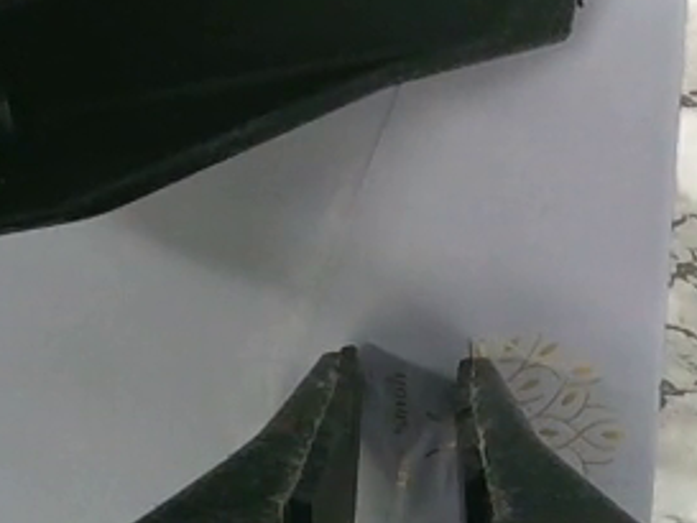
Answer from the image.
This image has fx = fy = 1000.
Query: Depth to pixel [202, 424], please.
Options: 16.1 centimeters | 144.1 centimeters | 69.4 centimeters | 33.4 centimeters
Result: 16.1 centimeters
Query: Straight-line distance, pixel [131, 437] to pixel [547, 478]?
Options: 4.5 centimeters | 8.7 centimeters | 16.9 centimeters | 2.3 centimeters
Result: 8.7 centimeters
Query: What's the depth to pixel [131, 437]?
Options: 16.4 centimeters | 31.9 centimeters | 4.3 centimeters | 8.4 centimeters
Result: 16.4 centimeters
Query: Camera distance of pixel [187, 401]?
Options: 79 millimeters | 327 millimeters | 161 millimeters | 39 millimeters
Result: 161 millimeters
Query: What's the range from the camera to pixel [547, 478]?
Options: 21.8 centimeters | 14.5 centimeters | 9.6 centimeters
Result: 9.6 centimeters
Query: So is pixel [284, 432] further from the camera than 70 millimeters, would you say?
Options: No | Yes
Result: Yes
